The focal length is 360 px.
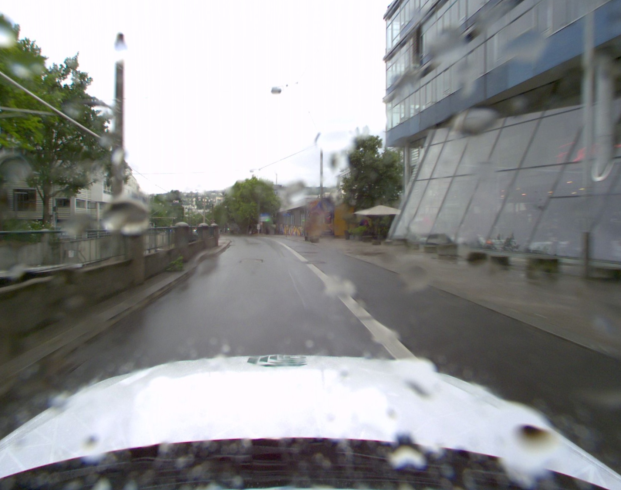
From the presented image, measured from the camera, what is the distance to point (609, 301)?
703 centimetres

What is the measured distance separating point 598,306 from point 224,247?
17773mm

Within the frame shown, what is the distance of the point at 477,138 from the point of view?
19934mm

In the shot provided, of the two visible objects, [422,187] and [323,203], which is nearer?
[422,187]

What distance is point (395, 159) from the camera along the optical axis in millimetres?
37687

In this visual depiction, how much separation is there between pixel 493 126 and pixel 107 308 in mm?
19729

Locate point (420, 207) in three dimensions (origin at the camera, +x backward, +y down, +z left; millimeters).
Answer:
(-22908, -2353, -6644)

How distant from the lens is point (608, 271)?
32.7ft

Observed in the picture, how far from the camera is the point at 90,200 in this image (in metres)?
53.9

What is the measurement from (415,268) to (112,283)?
8.30 m

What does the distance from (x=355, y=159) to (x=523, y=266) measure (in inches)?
1063

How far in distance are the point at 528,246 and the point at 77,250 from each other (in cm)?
1604

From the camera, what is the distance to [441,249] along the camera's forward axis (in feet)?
53.6

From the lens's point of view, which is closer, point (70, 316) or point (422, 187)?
point (70, 316)

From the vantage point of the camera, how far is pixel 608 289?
8366 mm

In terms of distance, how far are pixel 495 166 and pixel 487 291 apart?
42.8 feet

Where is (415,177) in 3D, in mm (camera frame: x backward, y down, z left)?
(-24032, -4403, -6759)

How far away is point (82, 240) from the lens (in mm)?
5608

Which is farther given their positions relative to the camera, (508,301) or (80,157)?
(80,157)

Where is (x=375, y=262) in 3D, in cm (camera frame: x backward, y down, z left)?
(-1302, 56, -221)

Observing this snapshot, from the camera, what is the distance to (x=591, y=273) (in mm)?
10075

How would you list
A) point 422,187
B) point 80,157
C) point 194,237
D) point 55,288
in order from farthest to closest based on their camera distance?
point 80,157 → point 422,187 → point 194,237 → point 55,288

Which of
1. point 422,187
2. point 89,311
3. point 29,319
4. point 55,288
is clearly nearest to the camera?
point 29,319
